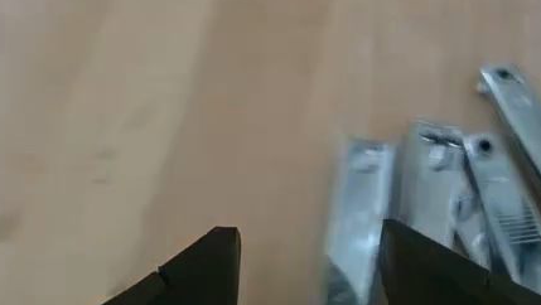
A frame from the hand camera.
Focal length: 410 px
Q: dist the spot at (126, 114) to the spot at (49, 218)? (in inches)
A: About 2.0 inches
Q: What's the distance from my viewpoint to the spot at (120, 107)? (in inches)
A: About 6.6 inches
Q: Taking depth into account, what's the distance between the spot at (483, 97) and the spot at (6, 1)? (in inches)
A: About 8.7 inches
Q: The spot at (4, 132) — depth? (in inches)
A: About 6.7 inches
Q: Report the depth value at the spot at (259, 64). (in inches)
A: About 6.7 inches
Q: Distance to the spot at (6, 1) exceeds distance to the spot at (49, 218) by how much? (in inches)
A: About 1.9 inches
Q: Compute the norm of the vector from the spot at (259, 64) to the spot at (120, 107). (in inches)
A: About 2.4 inches
